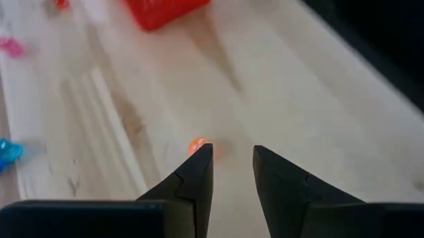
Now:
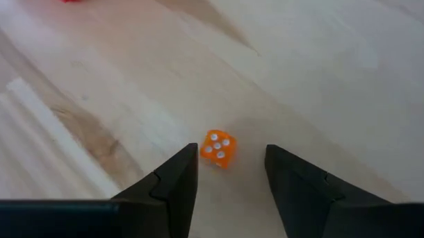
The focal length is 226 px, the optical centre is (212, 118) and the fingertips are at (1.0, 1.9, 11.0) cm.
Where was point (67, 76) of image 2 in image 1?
[126, 77]
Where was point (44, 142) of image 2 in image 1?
[100, 112]
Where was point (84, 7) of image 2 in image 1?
[151, 38]
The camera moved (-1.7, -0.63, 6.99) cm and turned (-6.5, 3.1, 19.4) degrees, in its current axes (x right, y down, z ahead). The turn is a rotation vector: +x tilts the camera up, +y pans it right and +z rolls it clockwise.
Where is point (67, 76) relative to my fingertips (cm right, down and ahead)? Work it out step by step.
In image 1: (126, 77)
Lens distortion: small
With the camera's turn undone = (126, 77) rotated by (6.5, -3.1, -19.4) degrees = (96, 84)
Shift in x = 96 − 67 = 29 px
Pixels from centre = 96 − 212 = -116 px
Depth = (focal length × move right − pixels from centre × move ahead) ÷ shift = (226 × (-1.7) − (-116) × 6.99) ÷ 29 = (-384.2 − (-810.84)) ÷ 29 = 426.64 ÷ 29 = 14.7 cm
Right of the camera = (x − centre x) × depth ÷ focal length = (67 − 212) × 14.7 ÷ 226 = -9.4 cm
Down from the camera = (y − centre y) × depth ÷ focal length = (76 − 118) × 14.7 ÷ 226 = -2.7 cm
Offset = (right, down, depth) − fingertips = (-9.4, -2.7, 14.7) − (1.0, 1.9, 11.0) = (-10.4, -4.6, 3.7) cm
Would closing now pinch that exact spot? no
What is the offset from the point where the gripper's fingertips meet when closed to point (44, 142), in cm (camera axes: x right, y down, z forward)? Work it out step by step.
In image 1: (100, 112)
Lens distortion: small
With the camera's turn undone = (100, 112) rotated by (6.5, -3.1, -19.4) degrees = (85, 127)
Shift in x = 85 − 44 = 41 px
Pixels from centre = 85 − 212 = -127 px
Depth = (focal length × move right − pixels from centre × move ahead) ÷ shift = (226 × (-1.7) − (-127) × 6.99) ÷ 41 = (-384.2 − (-887.73)) ÷ 41 = 503.53 ÷ 41 = 12.3 cm
Right of the camera = (x − centre x) × depth ÷ focal length = (44 − 212) × 12.3 ÷ 226 = -9.1 cm
Down from the camera = (y − centre y) × depth ÷ focal length = (142 − 118) × 12.3 ÷ 226 = 1.3 cm
Offset = (right, down, depth) − fingertips = (-9.1, 1.3, 12.3) − (1.0, 1.9, 11.0) = (-10.1, -0.6, 1.3) cm
Would closing now pinch that exact spot? no
